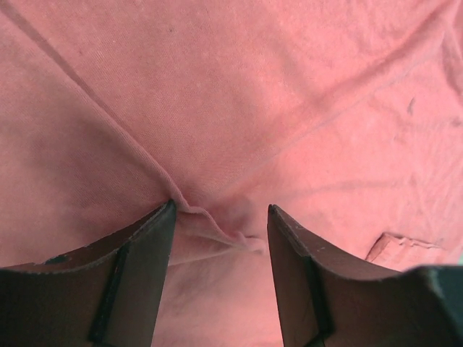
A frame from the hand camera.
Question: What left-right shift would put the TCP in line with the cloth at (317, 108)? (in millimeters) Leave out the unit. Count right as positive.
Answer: 61

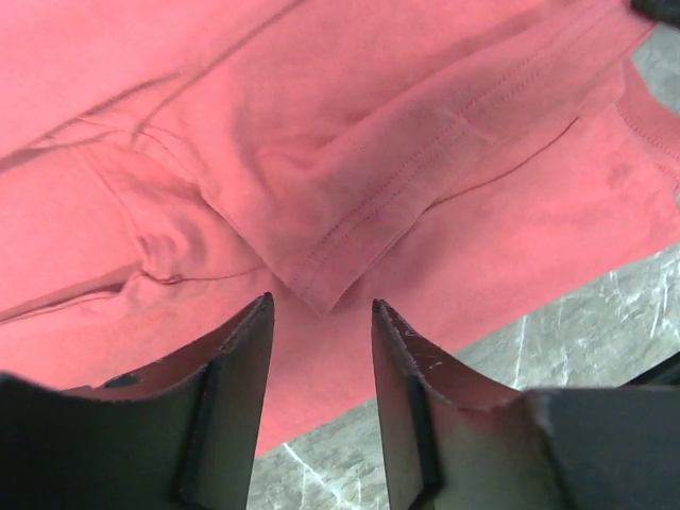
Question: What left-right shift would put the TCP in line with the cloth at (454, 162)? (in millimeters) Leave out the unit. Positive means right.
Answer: 54

